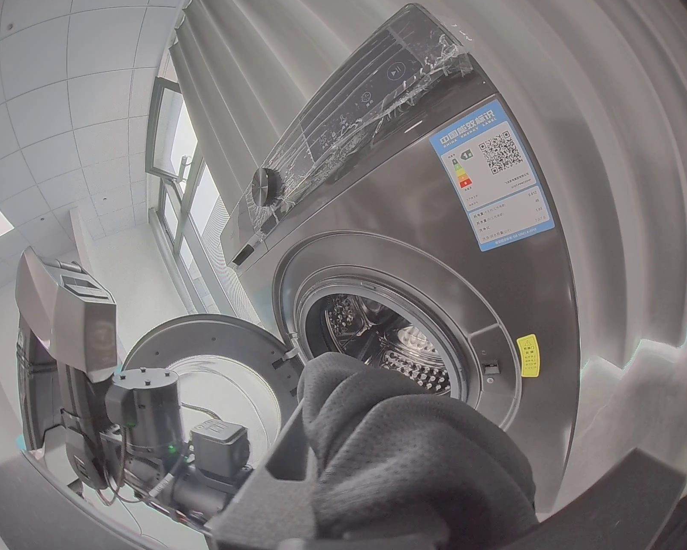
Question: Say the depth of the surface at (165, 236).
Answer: 305.0 centimeters.

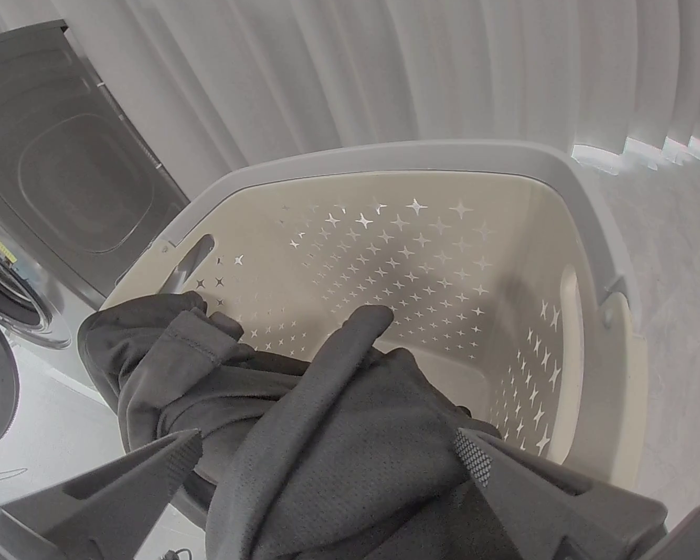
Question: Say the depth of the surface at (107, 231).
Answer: 39.1 centimeters.

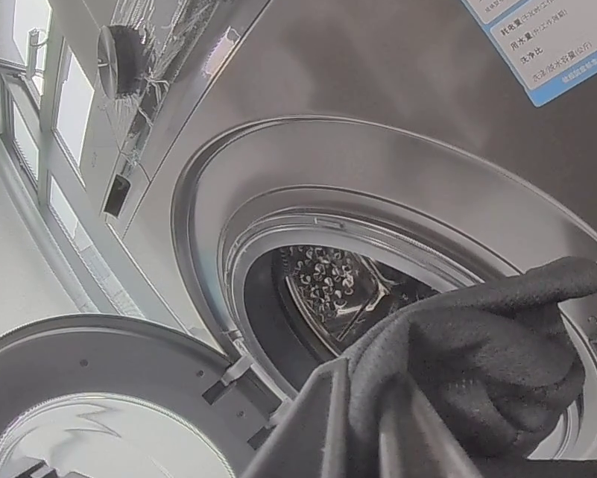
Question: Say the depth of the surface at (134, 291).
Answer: 253.9 centimeters.

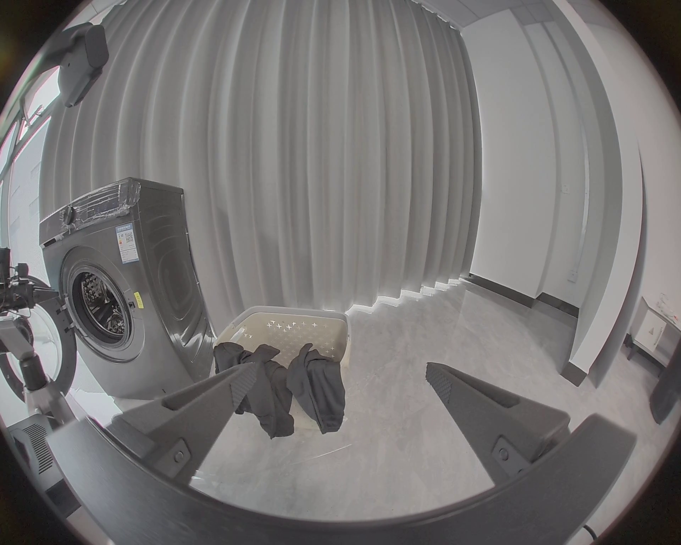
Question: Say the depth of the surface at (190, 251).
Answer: 72.8 centimeters.

